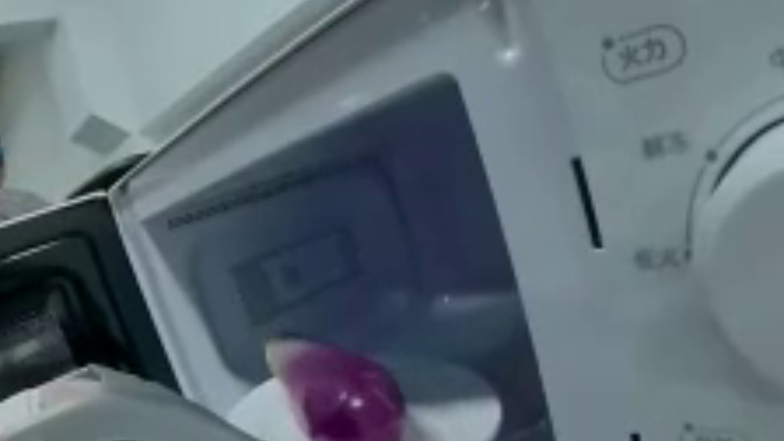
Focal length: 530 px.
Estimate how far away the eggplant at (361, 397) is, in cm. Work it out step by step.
Physical size ≈ 4.4 cm
Edge pixels: (303, 426), (394, 381)
Size in the image = sqrt((394 - 303)^2 + (426 - 381)^2) = 102 px
Depth = focal length * physical size / size in the image = 530 * 4.4 / 102 = 22.9 cm
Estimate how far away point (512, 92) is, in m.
0.129
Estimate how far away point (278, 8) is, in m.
1.597
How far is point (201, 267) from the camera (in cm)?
40.1
